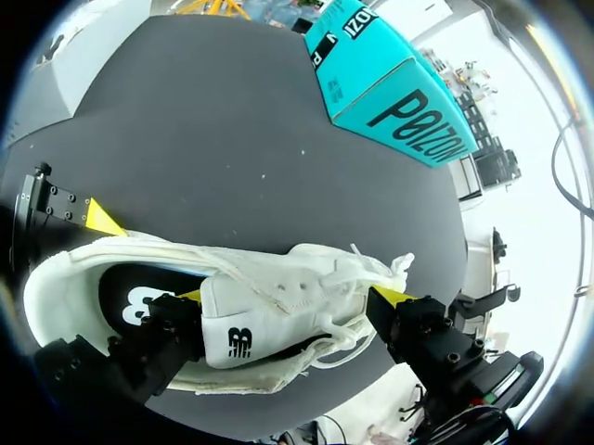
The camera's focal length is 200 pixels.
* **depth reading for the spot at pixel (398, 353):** 7 centimetres.
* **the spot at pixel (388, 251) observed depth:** 27 centimetres.
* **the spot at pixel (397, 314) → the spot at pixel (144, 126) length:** 25 centimetres.
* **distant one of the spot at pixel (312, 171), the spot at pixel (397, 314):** The spot at pixel (312, 171).
